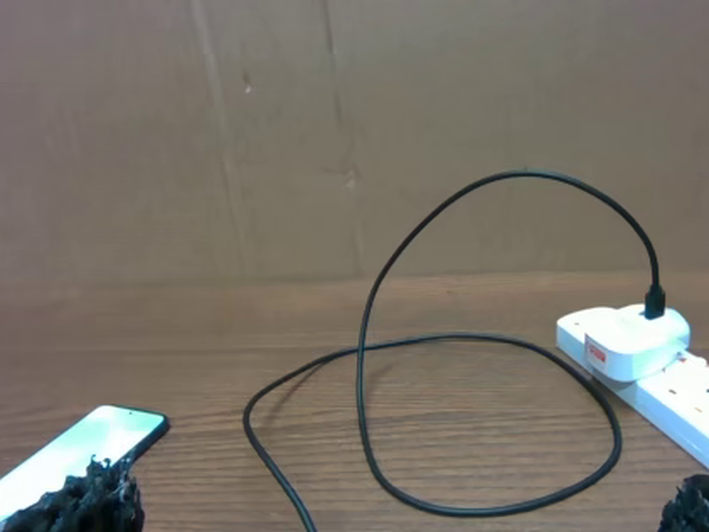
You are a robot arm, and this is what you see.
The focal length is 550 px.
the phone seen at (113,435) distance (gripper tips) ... 390 mm
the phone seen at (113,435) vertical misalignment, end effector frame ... down by 190 mm
